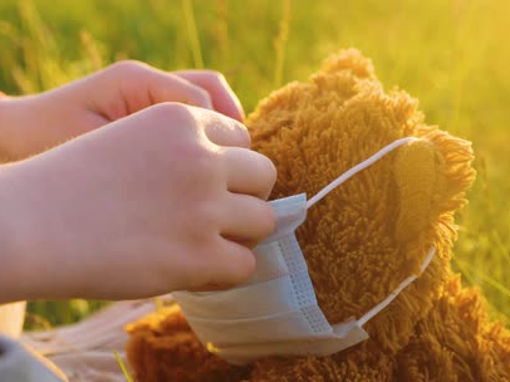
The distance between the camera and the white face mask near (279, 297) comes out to 48.2 cm.
